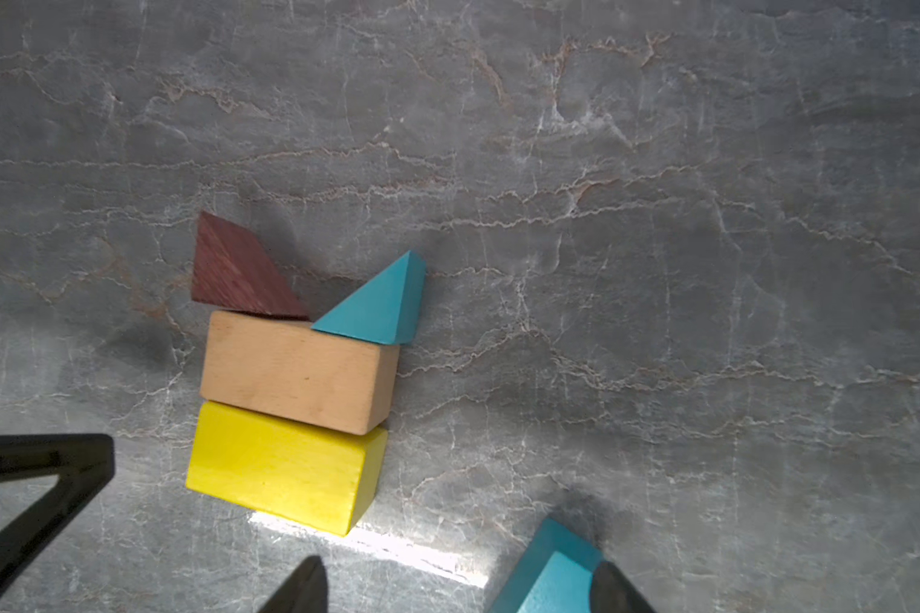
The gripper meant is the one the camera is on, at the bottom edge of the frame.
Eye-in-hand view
How should I move — left/right, up/down — so the gripper aims at the maroon triangle?
Answer:
74 mm left, 47 mm up
Are my finger tips less than 40 mm off from the yellow bar near (282, 464)? (Y/N)
Answer:
N
Lateral shift needed to align the end effector with the tan bar near (297, 373)?
Answer:
53 mm left
Before grasping, in my camera's picture, do I need to go up or down to point straight at the tan bar near (297, 373)?
Answer:
up
How far in front of the tool tip does the maroon triangle sit along the tool axis, ignoring sideways offset?
Answer:
around 73 mm
How far must I push the gripper forward so the fingertips line up with the tan bar near (297, 373)?
Answer:
around 57 mm
